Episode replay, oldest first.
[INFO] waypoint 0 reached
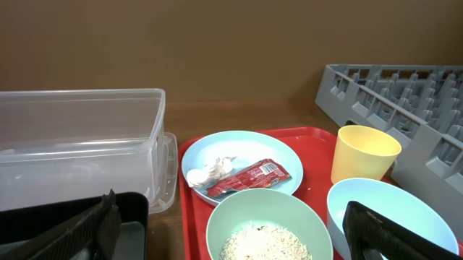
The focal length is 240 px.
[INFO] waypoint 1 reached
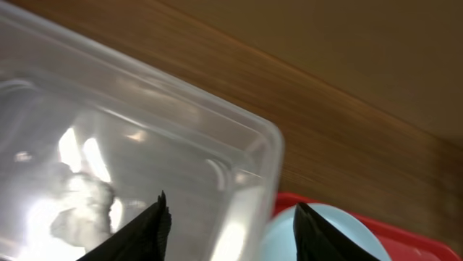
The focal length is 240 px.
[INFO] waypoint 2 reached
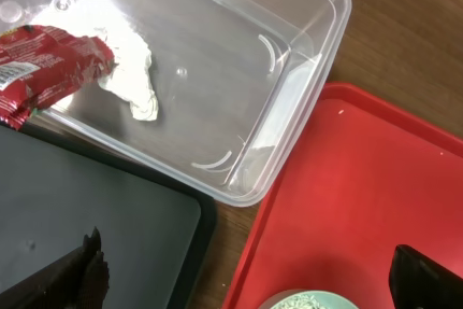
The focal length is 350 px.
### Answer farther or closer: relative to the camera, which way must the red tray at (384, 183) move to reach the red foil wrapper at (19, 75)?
closer

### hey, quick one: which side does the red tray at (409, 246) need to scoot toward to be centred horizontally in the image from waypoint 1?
left

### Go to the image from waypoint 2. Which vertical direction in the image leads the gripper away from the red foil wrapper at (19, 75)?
down

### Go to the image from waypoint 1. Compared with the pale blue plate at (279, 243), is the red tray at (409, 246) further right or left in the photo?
right

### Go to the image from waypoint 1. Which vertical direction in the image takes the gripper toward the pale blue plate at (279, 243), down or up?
down

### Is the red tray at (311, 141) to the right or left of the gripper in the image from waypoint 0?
right

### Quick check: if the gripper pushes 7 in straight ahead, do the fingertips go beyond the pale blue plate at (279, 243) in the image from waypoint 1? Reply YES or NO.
YES

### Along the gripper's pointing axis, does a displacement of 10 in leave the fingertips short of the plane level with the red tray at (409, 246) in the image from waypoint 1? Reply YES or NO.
NO

